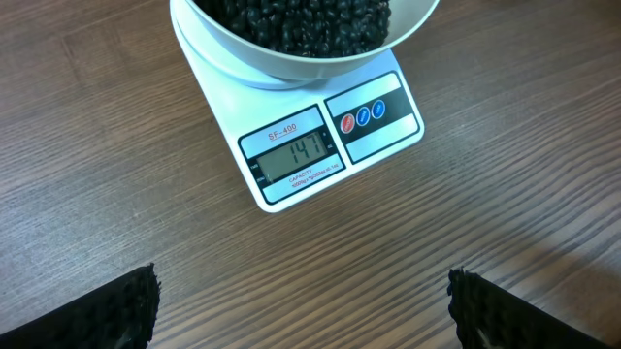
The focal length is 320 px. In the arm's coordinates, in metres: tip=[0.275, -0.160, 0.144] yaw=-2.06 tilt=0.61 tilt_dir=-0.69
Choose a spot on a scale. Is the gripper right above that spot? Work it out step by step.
Scale: at (335, 137)
Where the gripper would land: (281, 244)
Gap right in the picture ≈ 0.038 m
Gap up in the picture ≈ 0.084 m
Picture right, in the arm's axes = (cos(yaw), sin(yaw)) = (cos(-2.06), sin(-2.06)) = (-0.470, -0.883)
Picture up, in the arm's axes = (-sin(yaw), cos(yaw)) = (0.883, -0.470)
Move = gap right × picture right + gap up × picture up = 0.038 × (-0.470, -0.883) + 0.084 × (0.883, -0.470) = (0.056, -0.073) m
New position = tip + move = (0.275, -0.160) + (0.056, -0.073) = (0.331, -0.233) m
Distance to move = √(0.056² + (-0.073)²) = 0.092 m
Lined up (within 0.02 m)? 0.092 ≥ 0.02, so no
